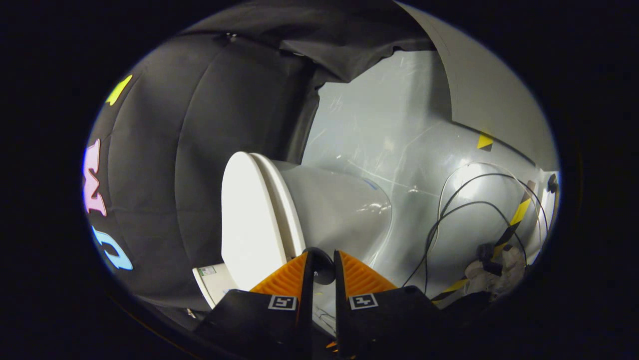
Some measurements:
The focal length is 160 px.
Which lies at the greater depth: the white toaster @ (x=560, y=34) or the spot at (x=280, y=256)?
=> white toaster not found
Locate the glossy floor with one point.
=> (x=379, y=125)
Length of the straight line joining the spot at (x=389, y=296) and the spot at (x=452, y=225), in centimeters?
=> 31.7
